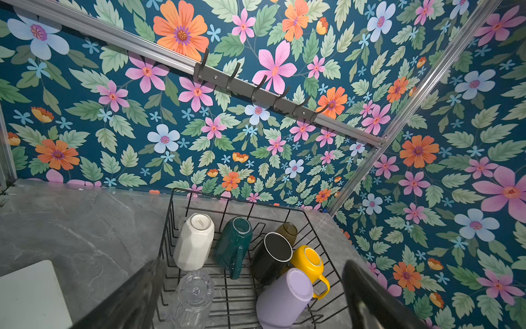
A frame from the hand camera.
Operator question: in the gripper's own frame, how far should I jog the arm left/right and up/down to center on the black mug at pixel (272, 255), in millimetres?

53 to the right, 288 down

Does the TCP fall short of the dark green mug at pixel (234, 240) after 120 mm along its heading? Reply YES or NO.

YES.

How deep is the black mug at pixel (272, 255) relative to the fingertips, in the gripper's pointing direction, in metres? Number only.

0.244

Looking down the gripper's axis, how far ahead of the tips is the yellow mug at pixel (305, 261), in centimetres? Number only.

25.4

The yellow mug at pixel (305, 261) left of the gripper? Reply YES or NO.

NO.

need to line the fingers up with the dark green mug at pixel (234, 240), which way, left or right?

left

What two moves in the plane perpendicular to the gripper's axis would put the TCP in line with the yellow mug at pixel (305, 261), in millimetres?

140 to the right, 322 down

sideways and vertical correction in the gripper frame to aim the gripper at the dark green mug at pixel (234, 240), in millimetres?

38 to the left, 254 down

